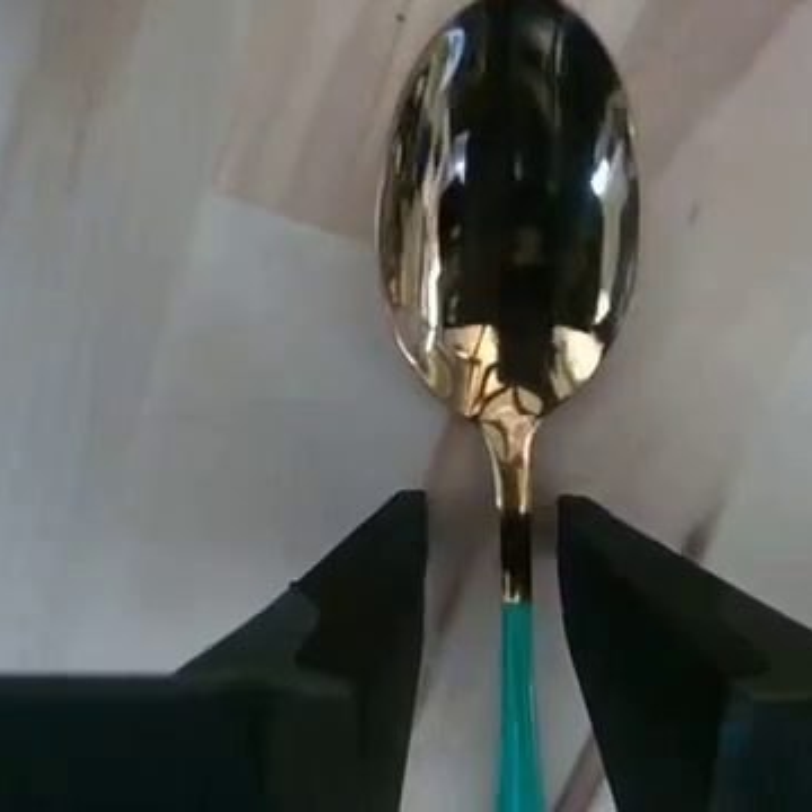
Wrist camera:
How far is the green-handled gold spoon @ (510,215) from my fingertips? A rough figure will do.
It's 5 centimeters.
